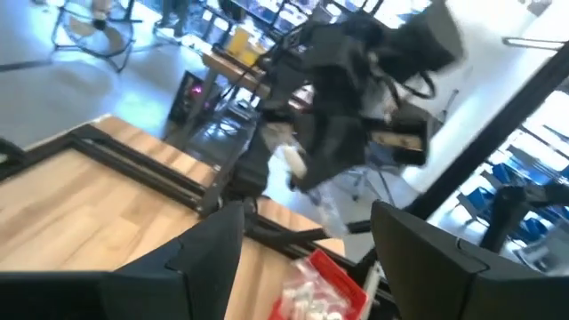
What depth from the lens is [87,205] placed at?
527 millimetres

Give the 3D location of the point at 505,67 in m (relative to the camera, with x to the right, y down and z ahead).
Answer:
(2.964, -1.295, 3.851)

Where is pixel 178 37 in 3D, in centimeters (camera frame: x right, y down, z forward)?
(-148.4, -171.7, 392.9)

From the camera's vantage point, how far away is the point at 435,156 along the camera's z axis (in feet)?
14.36

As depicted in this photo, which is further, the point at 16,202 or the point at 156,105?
the point at 156,105

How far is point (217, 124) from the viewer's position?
102.95 inches

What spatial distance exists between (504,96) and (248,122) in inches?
140.41

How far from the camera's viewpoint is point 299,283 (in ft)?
1.76

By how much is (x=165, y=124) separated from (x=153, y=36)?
2025 millimetres

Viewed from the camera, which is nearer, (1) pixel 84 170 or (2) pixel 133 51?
(1) pixel 84 170

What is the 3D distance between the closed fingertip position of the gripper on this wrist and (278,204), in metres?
0.75

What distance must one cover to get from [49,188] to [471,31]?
4871mm

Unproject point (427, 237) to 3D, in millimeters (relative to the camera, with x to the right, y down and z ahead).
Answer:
(36, 19, 74)

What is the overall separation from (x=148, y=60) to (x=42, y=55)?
114.2 cm

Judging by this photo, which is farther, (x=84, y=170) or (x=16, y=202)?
(x=84, y=170)

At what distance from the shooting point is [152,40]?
371.8 cm

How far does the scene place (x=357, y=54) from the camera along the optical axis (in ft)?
0.84

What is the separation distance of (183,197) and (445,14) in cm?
58.5

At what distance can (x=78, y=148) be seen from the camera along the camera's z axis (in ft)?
2.04

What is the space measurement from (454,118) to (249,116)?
3.11 m

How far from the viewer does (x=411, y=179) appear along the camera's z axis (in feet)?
14.93

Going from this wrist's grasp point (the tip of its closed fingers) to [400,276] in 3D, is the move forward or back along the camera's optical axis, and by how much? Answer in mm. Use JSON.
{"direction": "back", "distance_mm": 25}

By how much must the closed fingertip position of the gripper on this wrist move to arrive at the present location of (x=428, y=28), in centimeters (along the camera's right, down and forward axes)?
(12.0, -14.2, 15.3)

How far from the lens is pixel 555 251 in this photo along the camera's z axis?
10.560 ft

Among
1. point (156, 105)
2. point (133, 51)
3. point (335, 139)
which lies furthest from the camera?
point (133, 51)

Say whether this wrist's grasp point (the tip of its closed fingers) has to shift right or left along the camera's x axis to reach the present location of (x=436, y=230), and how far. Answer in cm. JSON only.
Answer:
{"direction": "right", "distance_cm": 3.2}

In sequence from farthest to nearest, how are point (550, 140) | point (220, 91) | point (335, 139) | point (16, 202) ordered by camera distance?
point (550, 140), point (220, 91), point (16, 202), point (335, 139)
